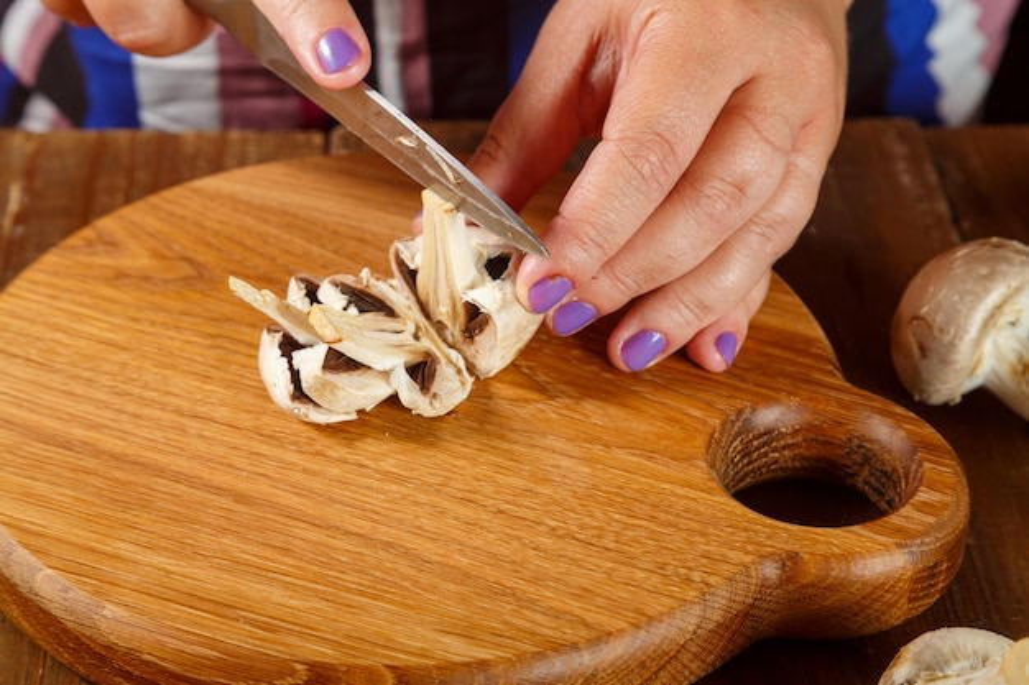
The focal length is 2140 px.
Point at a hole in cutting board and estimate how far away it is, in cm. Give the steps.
Position in the image: (814, 465)
Edges: (709, 452), (919, 478)
Apparent size = √((919 - 709)² + (478 - 452)²) = 212 px
True size ≈ 5.1 cm
Distance = focal length × true size / apparent size = 2140 × 5.1 / 212 = 51.5 cm
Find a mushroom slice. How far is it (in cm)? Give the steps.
Position in the image: (466, 286)
Edges: (423, 191), (510, 362)
Apparent size = √((510 - 423)² + (362 - 191)²) = 192 px
True size ≈ 4.5 cm
Distance = focal length × true size / apparent size = 2140 × 4.5 / 192 = 50.2 cm
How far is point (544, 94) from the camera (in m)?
0.545
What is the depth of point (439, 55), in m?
0.649
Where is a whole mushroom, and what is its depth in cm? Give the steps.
Position in the image: (967, 326)
Edges: (942, 403), (993, 239)
Apparent size = √((993 - 942)² + (403 - 239)²) = 172 px
True size ≈ 4.2 cm
Distance = focal length × true size / apparent size = 2140 × 4.2 / 172 = 52.3 cm
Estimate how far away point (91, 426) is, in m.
0.494
